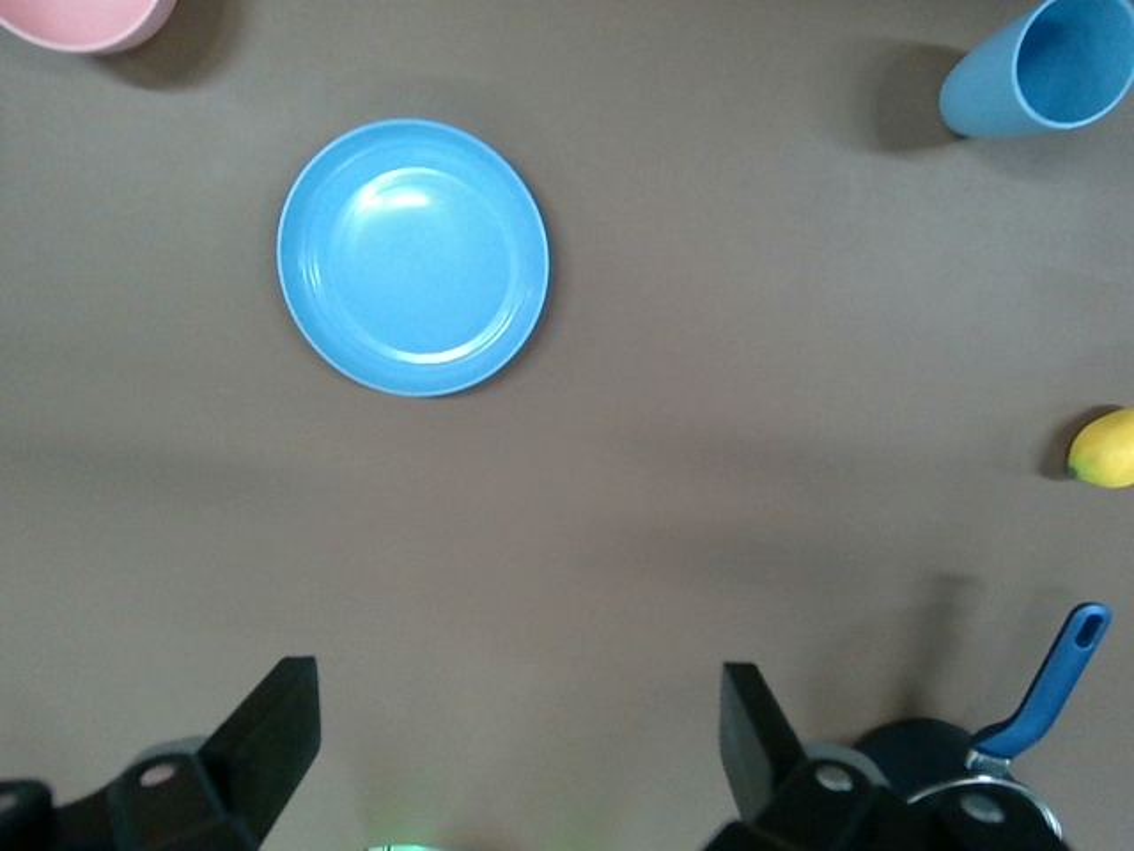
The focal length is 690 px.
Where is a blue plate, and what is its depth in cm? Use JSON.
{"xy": [411, 249], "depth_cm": 51.7}
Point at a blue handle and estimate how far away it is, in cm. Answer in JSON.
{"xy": [1005, 740], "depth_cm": 56.6}
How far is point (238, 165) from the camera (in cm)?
50.5
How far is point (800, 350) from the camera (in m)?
0.551
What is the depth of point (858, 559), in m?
0.597
